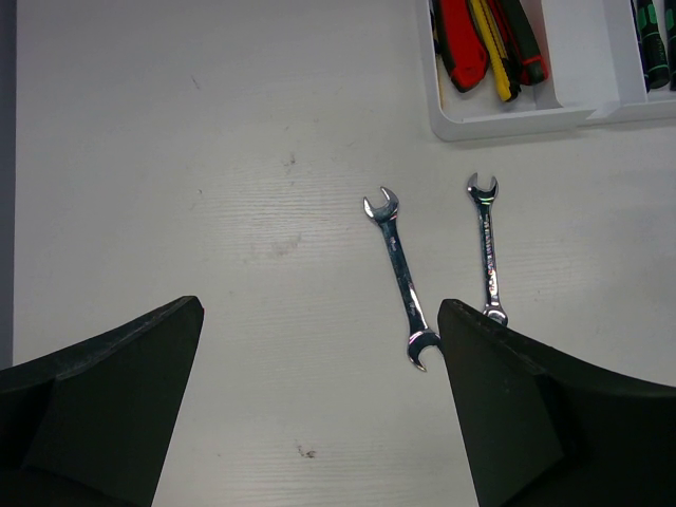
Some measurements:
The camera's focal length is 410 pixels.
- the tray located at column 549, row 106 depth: 37.1 centimeters
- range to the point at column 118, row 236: 40.4 centimeters
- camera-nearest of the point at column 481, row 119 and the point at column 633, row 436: the point at column 633, row 436
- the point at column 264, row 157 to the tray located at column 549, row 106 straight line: 26.9 centimeters
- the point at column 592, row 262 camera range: 37.5 centimeters
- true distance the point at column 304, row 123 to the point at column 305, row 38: 9.1 centimeters
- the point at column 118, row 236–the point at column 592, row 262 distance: 45.1 centimeters
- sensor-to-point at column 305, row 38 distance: 41.8 centimeters
